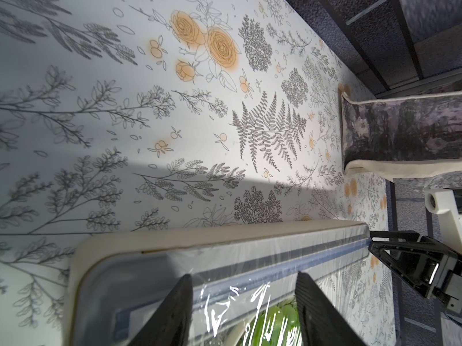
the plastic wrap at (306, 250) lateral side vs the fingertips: right
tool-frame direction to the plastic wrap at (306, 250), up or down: down
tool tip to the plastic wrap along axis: 6.6 centimetres
